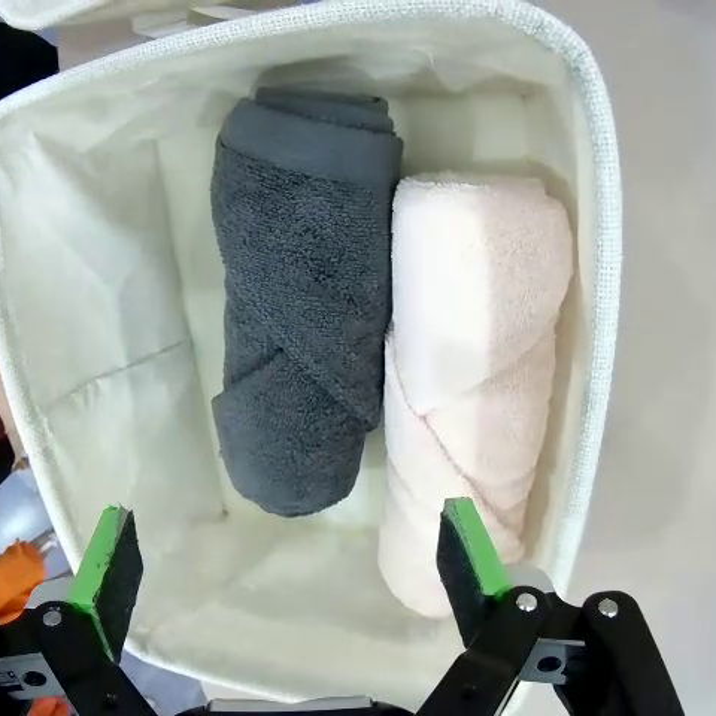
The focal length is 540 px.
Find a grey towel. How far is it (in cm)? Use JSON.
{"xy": [306, 170], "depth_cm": 20.1}
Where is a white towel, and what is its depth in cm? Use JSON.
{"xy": [482, 252], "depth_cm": 18.5}
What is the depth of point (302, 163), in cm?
20.0
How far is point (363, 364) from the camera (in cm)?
24.0
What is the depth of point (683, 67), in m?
0.180
